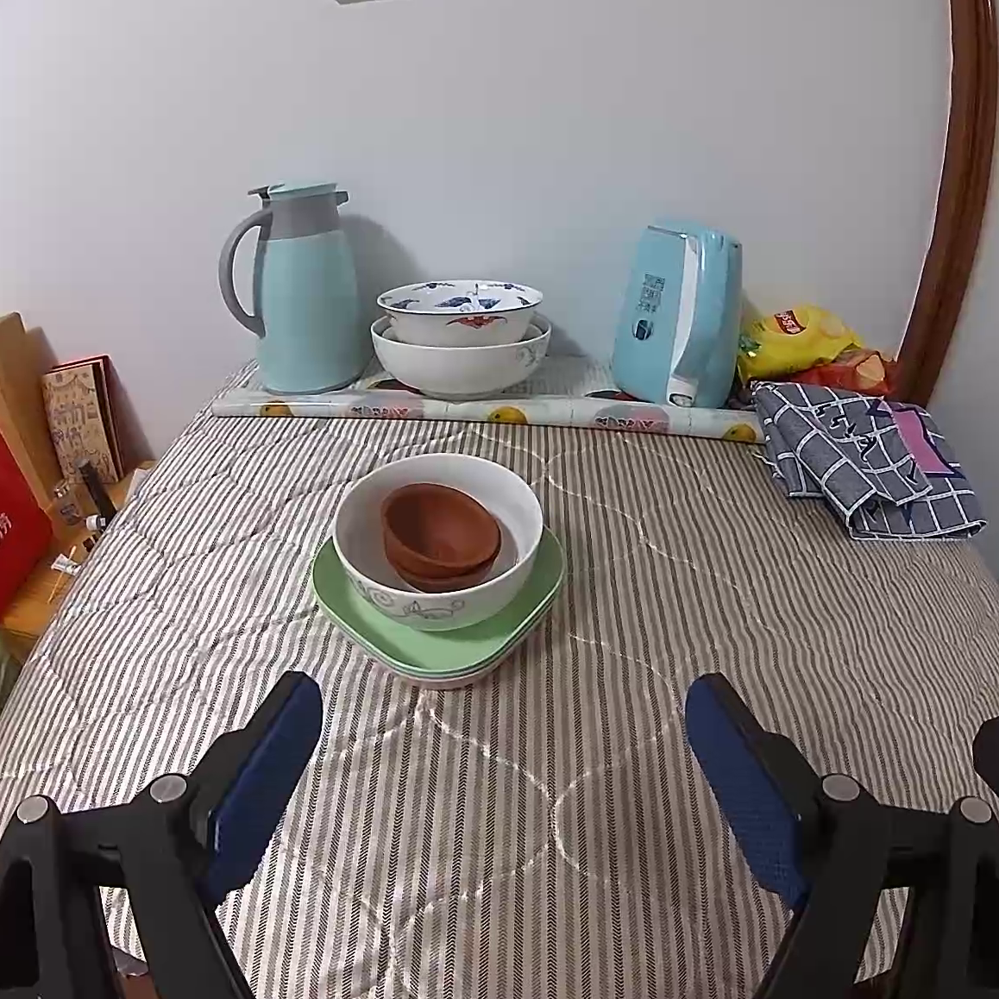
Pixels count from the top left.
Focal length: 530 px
**Question:** Give me the width of the white patterned bowl at [500, 488], please. Measure in centimeters.
**Answer:** Roughly 11.9 centimeters

**Question:** what is distance of the pale blue thermos jug at [308, 325] to the camera
Measure in centimeters.
**Answer:** Roughly 51.1 centimeters

**Question:** I need to know which of the white patterned bowl at [500, 488] and the striped table cloth at [510, 858] is farther from the camera.
**Answer:** The white patterned bowl

